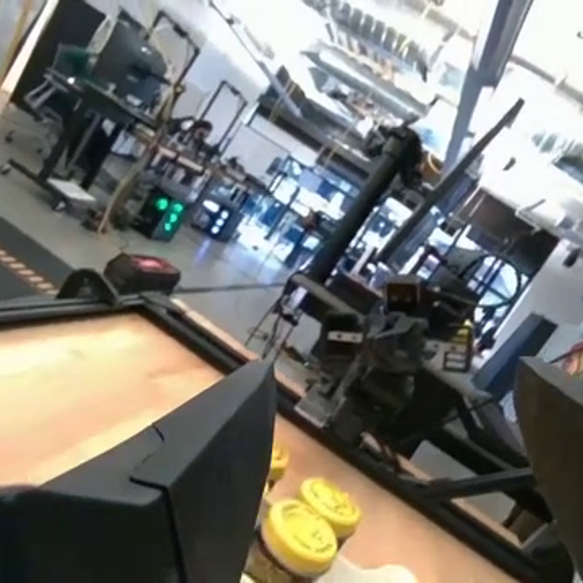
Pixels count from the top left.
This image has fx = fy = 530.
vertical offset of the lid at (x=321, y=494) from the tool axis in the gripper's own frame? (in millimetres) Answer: Down: 199mm.
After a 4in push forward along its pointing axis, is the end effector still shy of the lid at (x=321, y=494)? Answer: Yes.
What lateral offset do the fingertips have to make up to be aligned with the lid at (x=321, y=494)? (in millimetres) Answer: Left: 25mm.
